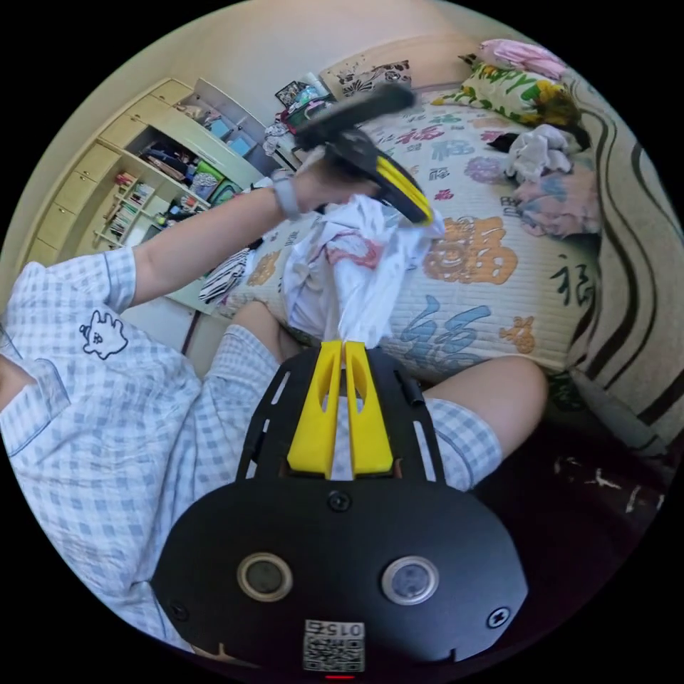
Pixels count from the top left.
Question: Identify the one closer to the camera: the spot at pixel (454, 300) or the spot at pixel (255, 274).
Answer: spot at pixel (454, 300)

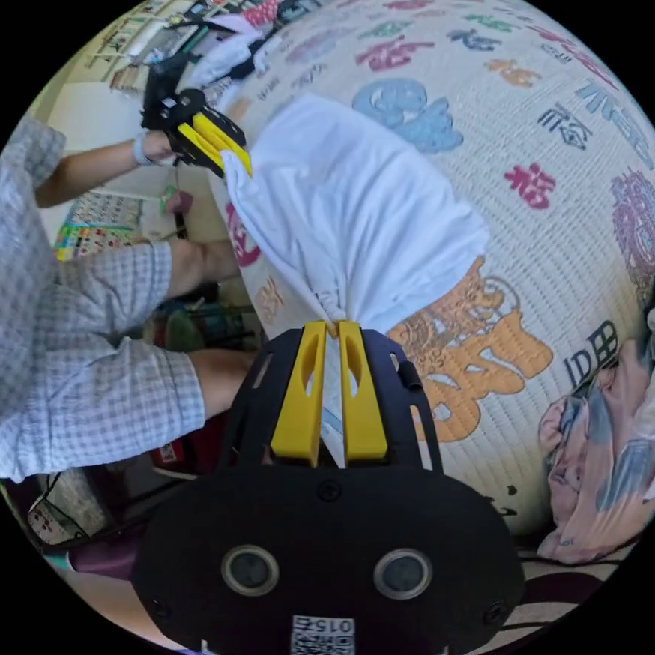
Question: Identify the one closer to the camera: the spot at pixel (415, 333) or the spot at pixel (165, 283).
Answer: spot at pixel (415, 333)

